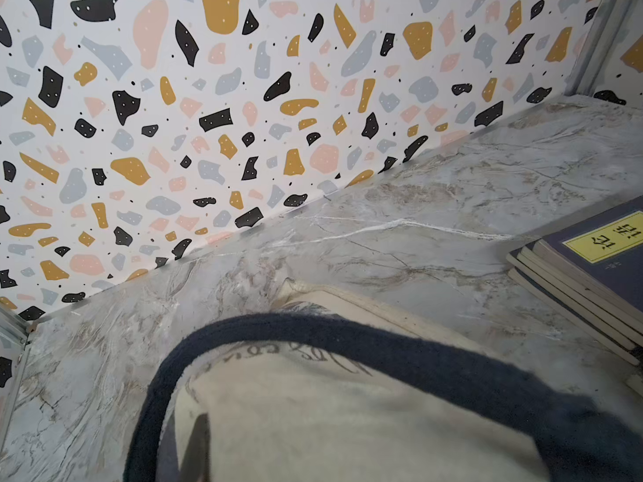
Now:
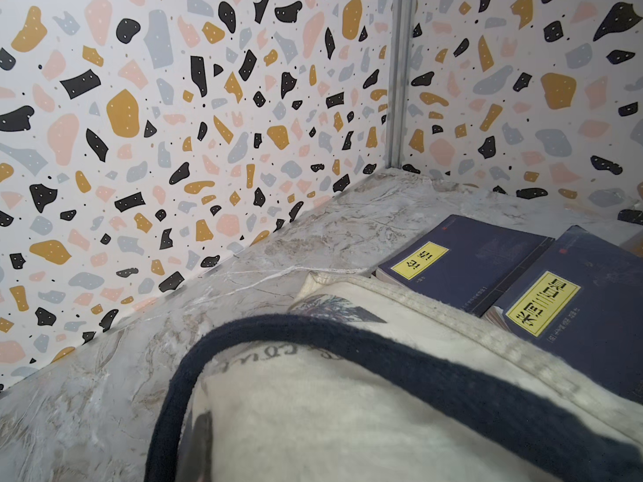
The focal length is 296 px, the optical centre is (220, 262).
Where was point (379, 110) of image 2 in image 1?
[589, 0]
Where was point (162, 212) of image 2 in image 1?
[250, 136]
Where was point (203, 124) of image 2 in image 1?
[319, 17]
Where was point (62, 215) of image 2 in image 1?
[144, 130]
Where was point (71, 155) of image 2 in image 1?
[158, 55]
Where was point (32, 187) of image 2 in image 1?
[115, 94]
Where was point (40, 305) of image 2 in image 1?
[118, 224]
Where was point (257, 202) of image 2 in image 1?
[367, 132]
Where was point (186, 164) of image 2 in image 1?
[288, 74]
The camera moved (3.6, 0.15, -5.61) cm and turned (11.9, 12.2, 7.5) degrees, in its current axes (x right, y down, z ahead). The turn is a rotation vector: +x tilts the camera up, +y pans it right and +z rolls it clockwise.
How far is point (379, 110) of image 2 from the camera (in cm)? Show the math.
Same point in image 1: (589, 0)
Lens distortion: small, but non-square pixels can throw off triangulation
Estimated depth ≈ 73.8 cm
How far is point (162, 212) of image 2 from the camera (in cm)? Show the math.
Same point in image 1: (250, 136)
Lens distortion: small, but non-square pixels can throw off triangulation
Estimated depth ≈ 58.9 cm
